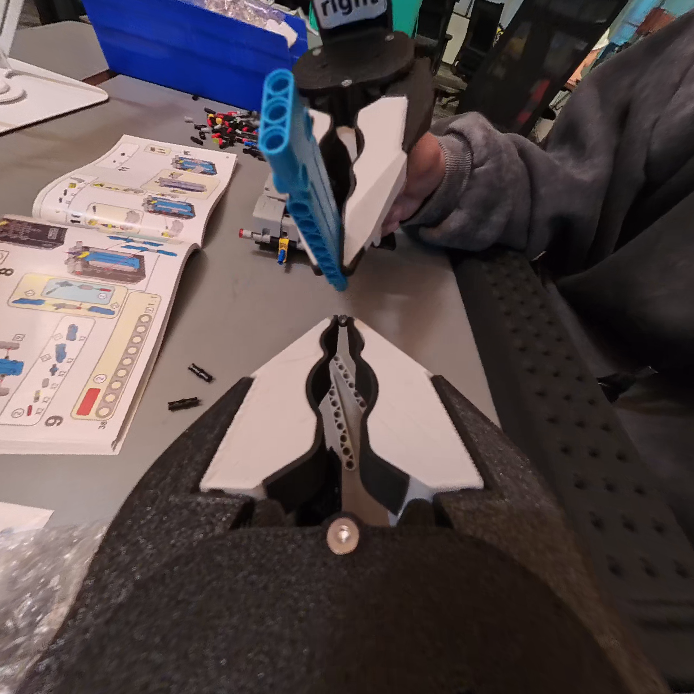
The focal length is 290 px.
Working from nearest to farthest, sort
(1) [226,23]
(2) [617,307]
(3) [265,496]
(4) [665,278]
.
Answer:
(3) [265,496], (4) [665,278], (2) [617,307], (1) [226,23]

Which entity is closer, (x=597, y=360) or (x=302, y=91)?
(x=302, y=91)

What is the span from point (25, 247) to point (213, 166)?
21.5 cm

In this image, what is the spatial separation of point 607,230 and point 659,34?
6.26 inches

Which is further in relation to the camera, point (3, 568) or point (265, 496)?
point (3, 568)

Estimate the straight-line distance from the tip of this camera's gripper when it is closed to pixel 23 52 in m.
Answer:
0.68

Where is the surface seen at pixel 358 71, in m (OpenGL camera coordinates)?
(0.006, 0.152, -0.161)

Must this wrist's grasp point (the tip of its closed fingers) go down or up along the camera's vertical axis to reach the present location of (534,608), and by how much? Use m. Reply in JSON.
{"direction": "down", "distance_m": 0.053}

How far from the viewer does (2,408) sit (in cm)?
15.4

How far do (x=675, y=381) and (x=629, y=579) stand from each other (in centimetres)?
19.4

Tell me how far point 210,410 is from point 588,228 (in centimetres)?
40.8

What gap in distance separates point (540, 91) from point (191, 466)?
1.54m

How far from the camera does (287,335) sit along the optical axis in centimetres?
22.9

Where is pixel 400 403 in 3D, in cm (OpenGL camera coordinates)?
(1.6, -1.7, -8.5)

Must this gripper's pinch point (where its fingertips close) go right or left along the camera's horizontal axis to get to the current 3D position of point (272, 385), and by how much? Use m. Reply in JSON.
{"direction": "left", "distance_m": 0.023}

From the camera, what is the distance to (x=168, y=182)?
30.0cm

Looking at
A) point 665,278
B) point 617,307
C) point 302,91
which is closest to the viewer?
point 302,91

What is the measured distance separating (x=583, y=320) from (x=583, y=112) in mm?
213

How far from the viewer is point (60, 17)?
57.3 cm

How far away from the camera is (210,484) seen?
0.06 meters

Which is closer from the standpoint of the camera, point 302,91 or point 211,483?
point 211,483

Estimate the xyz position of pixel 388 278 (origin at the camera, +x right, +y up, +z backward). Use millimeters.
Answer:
(43, 72, -303)

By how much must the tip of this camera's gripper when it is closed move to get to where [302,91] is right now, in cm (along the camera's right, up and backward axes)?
(-2.5, 13.0, -1.2)

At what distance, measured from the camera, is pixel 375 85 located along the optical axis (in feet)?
0.52

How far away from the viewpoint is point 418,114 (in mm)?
145

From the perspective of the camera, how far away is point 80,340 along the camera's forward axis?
18.2 centimetres

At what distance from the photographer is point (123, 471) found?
6.01 inches
